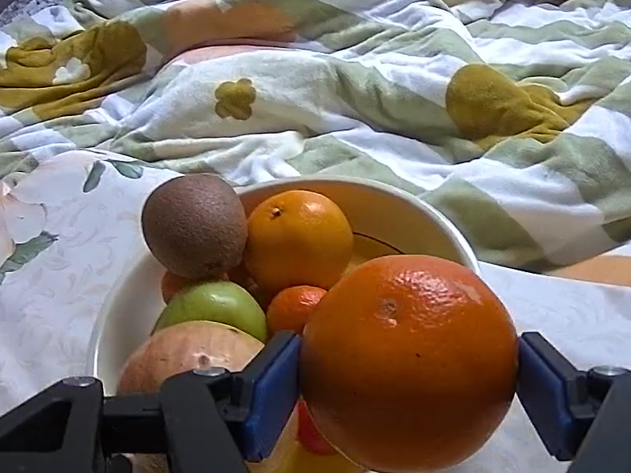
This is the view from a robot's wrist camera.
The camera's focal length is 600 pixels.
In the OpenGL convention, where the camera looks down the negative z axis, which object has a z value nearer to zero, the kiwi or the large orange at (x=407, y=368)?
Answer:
The large orange.
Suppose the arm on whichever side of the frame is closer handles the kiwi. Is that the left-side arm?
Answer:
Yes.
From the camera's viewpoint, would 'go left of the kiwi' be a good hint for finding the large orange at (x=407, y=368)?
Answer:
No.
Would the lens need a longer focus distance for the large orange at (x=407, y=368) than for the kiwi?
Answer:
No.
